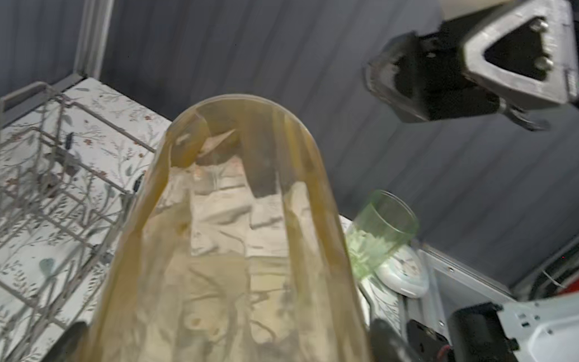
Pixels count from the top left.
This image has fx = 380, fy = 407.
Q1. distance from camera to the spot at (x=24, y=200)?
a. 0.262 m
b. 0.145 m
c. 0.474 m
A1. c.

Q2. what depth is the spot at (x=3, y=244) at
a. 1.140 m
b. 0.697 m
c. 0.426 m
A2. c.

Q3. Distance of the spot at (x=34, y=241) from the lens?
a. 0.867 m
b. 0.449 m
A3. b.

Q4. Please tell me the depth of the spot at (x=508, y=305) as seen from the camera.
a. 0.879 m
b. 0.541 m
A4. b.

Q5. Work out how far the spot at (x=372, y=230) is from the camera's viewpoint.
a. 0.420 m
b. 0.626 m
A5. b.

